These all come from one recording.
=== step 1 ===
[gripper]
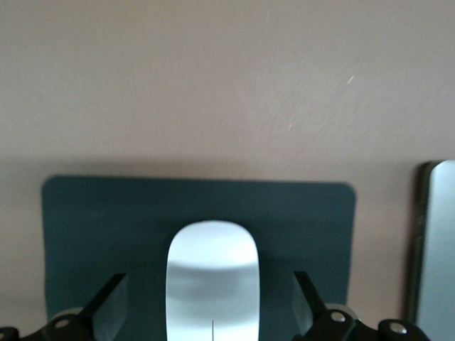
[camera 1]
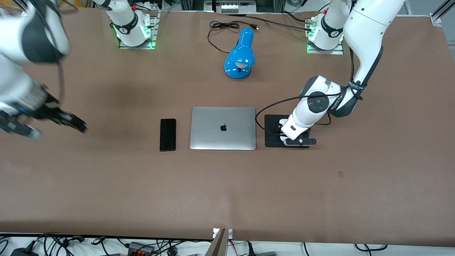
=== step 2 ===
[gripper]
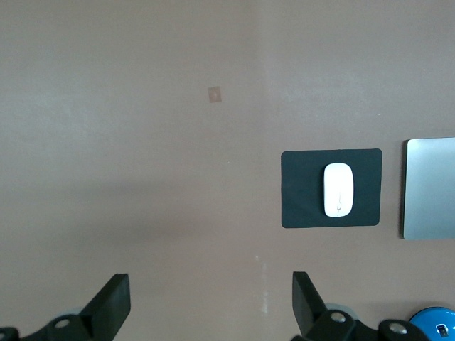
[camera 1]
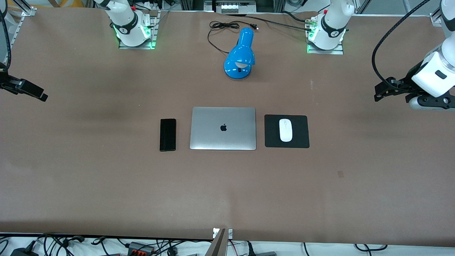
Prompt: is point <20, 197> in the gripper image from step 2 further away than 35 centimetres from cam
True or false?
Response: True

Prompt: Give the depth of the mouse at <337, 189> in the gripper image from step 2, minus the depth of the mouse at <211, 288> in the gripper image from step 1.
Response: 38 centimetres

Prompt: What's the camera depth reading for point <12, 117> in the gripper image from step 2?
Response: 54 centimetres

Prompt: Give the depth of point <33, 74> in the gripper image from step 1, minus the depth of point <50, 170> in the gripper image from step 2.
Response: -40 centimetres

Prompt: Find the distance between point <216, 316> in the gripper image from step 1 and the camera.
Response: 18 centimetres

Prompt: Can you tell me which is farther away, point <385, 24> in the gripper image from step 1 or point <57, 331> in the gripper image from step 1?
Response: Point <385, 24> in the gripper image from step 1

